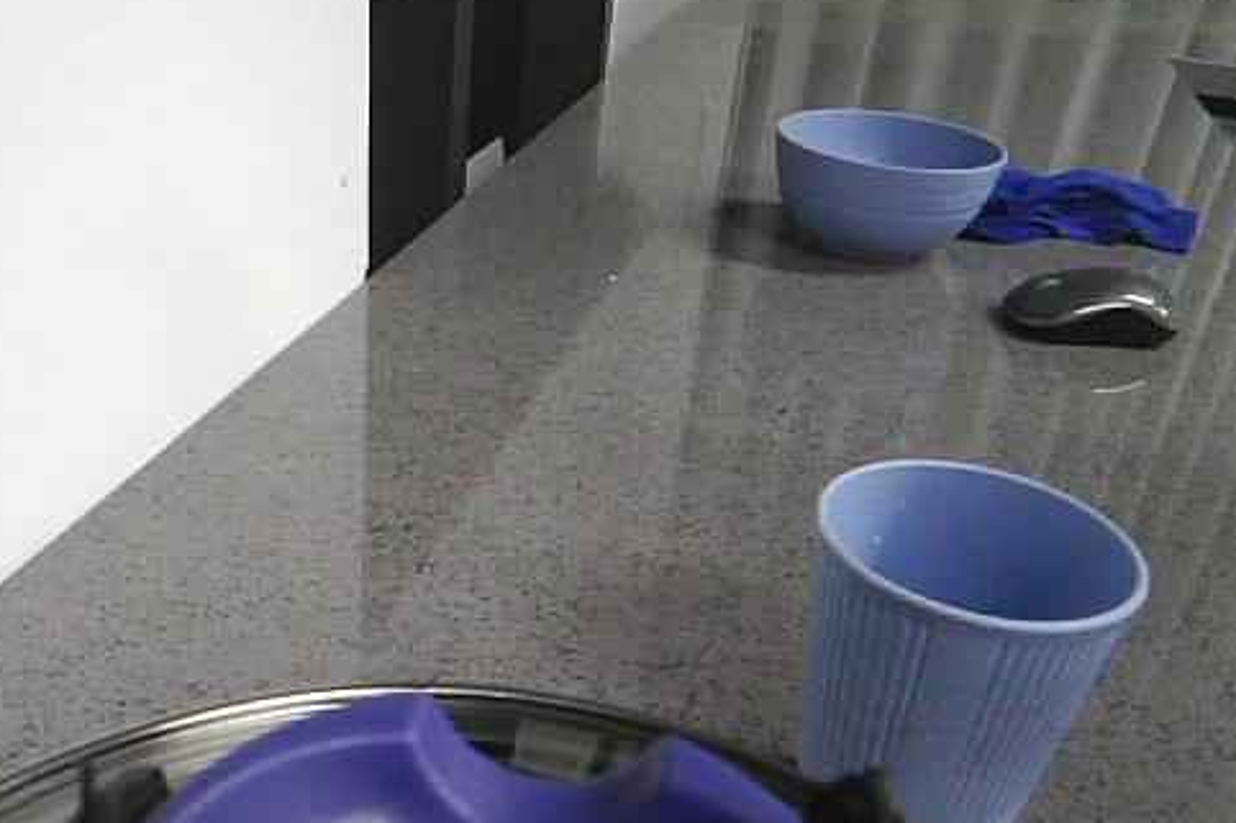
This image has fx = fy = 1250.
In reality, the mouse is 0.04 m wide.
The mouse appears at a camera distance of 0.71 m.
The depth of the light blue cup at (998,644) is 0.31 m.
